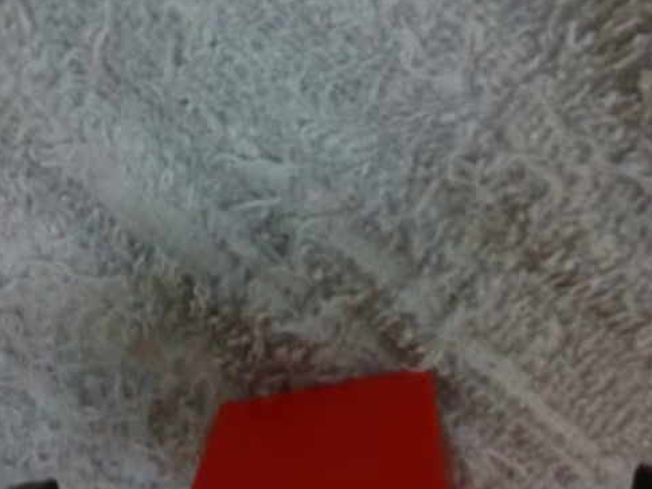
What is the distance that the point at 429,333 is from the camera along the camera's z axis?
0.472 ft

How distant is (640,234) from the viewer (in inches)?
5.29

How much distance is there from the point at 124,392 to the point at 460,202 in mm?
71

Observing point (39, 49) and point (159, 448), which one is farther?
point (159, 448)

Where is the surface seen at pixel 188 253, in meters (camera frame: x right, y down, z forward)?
(-0.024, 0.001, 0.140)

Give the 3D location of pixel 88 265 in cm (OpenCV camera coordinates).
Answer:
(-4.1, 0.4, 14.2)

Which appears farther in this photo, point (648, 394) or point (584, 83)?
point (648, 394)

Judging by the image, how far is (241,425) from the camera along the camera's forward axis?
0.463 feet

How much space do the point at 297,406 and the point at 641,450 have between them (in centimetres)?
6.4

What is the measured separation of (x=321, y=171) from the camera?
0.13 meters

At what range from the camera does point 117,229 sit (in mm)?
139

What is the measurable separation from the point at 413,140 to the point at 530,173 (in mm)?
19

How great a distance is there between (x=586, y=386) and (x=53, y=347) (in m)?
0.10

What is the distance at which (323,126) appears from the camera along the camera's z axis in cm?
13.0

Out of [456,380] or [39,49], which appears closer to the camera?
[39,49]

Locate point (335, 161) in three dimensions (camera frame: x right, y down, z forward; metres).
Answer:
(0.002, -0.013, 0.132)

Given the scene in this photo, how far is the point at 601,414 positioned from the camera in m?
0.15

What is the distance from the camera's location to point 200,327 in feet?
0.48

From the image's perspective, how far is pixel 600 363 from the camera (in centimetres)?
14.4

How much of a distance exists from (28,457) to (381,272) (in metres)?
0.08
